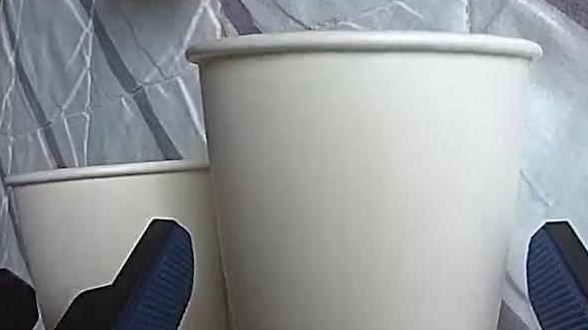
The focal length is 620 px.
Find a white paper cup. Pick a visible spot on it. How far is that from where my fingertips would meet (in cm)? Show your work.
Where the fingertips would meet: pixel (361, 247), depth ~ 12.9 cm
White paper cup: pixel (365, 156), depth ~ 9.9 cm
Ahead = object depth - fingertip depth = 9.9 - 12.9 = -3.0 cm
Right of the fingertips ~ 0.0 cm
Down from the fingertips ~ -2.4 cm
Straight-line distance = sqrt(ahead**2 + right**2 + down**2) = sqrt((-3.0)**2 + 0.0**2 + (-2.4)**2) = 3.8 cm
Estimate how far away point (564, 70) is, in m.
0.138
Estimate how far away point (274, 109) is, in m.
0.102
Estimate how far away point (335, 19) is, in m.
0.185
